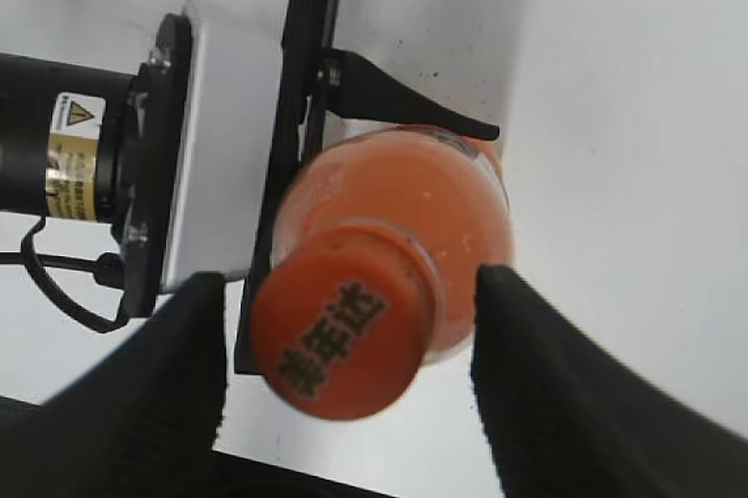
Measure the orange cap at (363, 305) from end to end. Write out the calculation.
True size: about 3.3 cm
Edges: (277, 392), (417, 251)
Size in pixels = sqrt((417 - 277)^2 + (392 - 251)^2) = 199 px
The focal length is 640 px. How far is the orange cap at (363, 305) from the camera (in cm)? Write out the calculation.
Distance from the camera = focal length * true size / size in pixels = 640 * 3.3 / 199 = 10.6 cm
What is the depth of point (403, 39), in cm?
33.6
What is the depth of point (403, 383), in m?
0.103
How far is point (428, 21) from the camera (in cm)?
33.3
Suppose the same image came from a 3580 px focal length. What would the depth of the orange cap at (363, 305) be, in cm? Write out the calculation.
Distance from the camera = focal length * true size / size in pixels = 3580 * 3.3 / 199 = 59.4 cm
